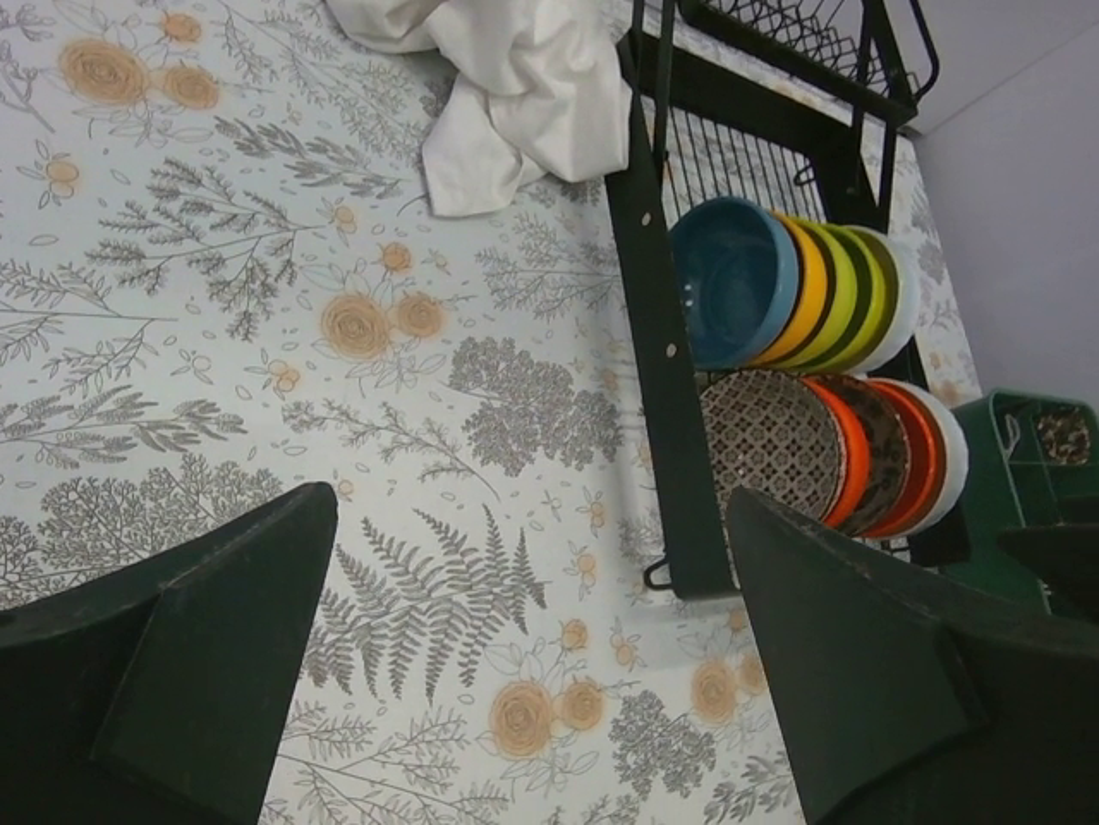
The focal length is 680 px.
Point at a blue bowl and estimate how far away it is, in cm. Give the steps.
Pixel: (739, 274)
Opposite edges: (723, 199), (754, 356)
Size in the image = √((754 - 723)² + (356 - 199)²) = 160 px
Physical size ≈ 11.0 cm
Depth = focal length × physical size / size in the image = 680 × 11.0 / 160 = 46.8 cm
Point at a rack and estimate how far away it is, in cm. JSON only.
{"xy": [765, 146], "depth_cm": 65.5}
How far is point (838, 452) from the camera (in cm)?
39.3
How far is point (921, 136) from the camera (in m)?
0.882
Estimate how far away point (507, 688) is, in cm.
36.9
